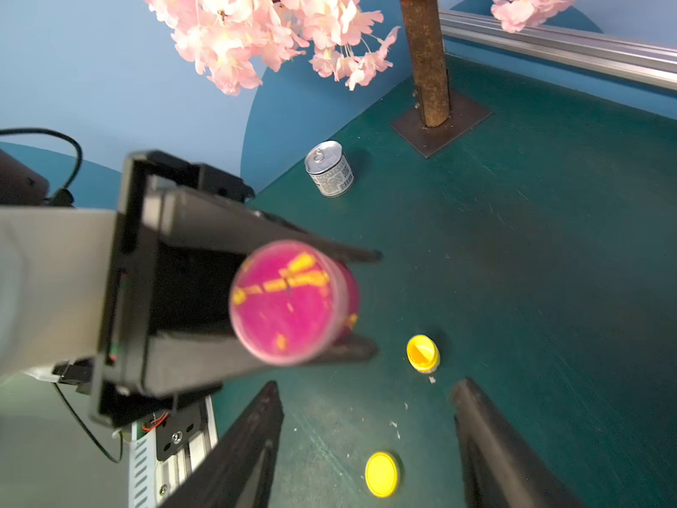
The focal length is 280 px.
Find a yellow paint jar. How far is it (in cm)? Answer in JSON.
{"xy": [422, 350], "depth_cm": 31.3}
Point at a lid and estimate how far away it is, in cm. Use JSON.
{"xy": [380, 468], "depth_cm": 28.5}
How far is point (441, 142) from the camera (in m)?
0.52
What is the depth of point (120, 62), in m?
0.45
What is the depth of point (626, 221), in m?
0.34
